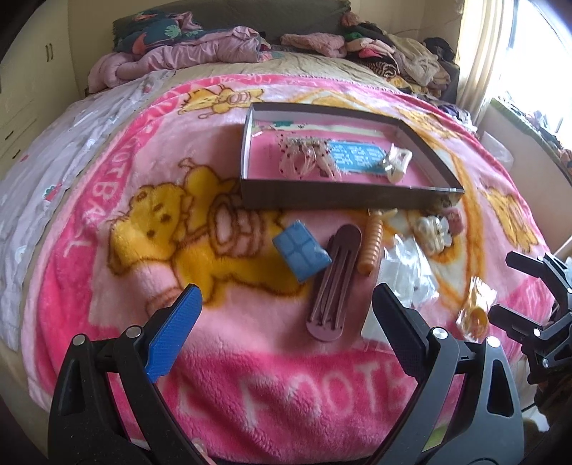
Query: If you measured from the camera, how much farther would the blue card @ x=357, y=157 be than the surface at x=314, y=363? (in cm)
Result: about 15.8 centimeters
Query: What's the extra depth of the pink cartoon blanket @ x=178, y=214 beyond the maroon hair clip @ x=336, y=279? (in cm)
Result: about 3.1 centimeters
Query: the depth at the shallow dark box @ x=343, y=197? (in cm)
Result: about 22.3 centimeters
